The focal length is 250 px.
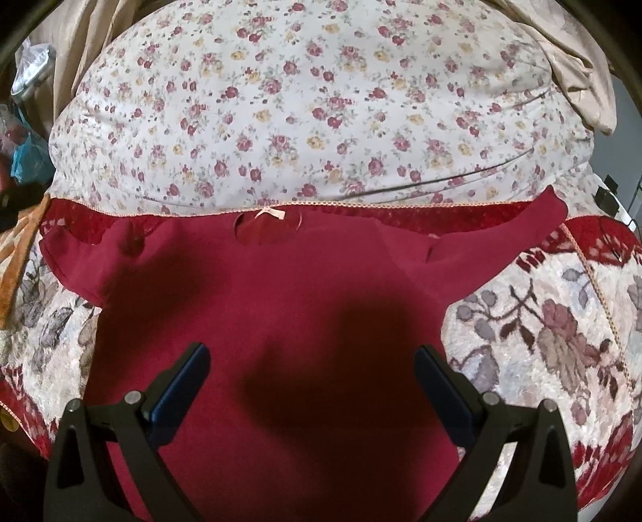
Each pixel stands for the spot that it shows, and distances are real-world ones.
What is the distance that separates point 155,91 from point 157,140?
124mm

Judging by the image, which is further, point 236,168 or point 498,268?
point 236,168

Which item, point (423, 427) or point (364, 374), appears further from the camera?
point (364, 374)

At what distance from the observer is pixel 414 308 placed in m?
0.212

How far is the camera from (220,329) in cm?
21.2

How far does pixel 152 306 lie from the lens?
0.750 feet

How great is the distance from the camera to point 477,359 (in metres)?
0.179

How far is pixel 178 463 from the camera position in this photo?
0.125 m

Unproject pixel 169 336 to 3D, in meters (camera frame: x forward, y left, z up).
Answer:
(0.205, 0.136, -0.060)

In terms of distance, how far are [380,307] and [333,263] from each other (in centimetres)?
7.6

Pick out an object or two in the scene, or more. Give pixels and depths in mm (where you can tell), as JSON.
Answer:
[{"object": "quilt", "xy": [301, 100], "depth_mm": 332}, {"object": "shirt", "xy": [281, 300], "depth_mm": 233}, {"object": "blanket", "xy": [541, 341]}]

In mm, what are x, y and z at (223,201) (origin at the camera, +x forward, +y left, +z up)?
(404, 154, 129)

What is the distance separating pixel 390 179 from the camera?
1.168 ft

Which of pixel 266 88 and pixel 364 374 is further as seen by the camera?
pixel 266 88

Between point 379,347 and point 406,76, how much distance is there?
440mm

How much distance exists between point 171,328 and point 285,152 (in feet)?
0.999

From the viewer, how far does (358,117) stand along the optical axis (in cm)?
33.3

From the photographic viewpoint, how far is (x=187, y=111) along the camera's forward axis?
13.58 inches
